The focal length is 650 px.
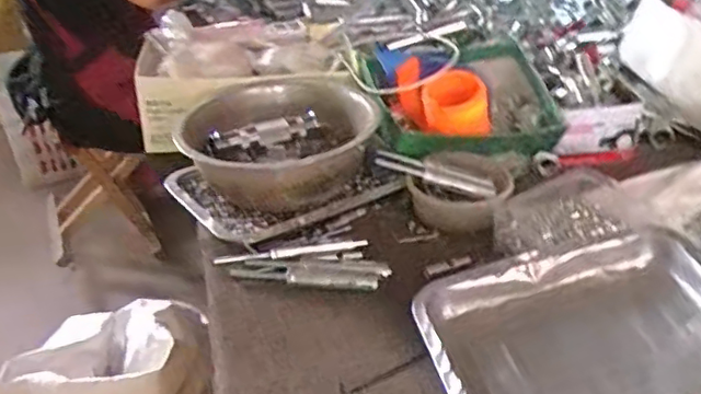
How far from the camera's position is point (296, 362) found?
546 millimetres

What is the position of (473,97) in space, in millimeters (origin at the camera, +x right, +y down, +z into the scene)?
(143, -115, 760)

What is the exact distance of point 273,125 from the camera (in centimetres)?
73.5

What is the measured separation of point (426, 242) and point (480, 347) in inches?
6.47

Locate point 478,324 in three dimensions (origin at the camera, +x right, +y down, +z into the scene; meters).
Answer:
(0.111, 0.111, 0.571)

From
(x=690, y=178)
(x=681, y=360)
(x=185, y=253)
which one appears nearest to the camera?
(x=681, y=360)

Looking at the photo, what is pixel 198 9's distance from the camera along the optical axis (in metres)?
1.366

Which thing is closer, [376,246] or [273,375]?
[273,375]

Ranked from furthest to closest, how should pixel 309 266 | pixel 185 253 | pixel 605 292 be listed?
pixel 185 253 > pixel 309 266 > pixel 605 292

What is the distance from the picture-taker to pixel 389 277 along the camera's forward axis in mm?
645

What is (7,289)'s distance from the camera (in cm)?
165.0

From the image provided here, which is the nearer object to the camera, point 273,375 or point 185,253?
point 273,375

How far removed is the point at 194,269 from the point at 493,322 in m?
1.112

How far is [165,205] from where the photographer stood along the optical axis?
1.507 metres

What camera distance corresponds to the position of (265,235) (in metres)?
0.669

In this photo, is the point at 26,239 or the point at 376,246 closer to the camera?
the point at 376,246

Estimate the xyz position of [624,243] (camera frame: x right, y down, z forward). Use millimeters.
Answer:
(253, 43, 603)

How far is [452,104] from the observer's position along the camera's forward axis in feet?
2.491

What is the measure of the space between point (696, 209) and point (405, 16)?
57.7 cm

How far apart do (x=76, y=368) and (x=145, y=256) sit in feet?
2.144

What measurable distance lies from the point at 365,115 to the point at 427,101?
7.7 centimetres

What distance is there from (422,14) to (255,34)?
0.328m

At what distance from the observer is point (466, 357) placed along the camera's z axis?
0.540 m
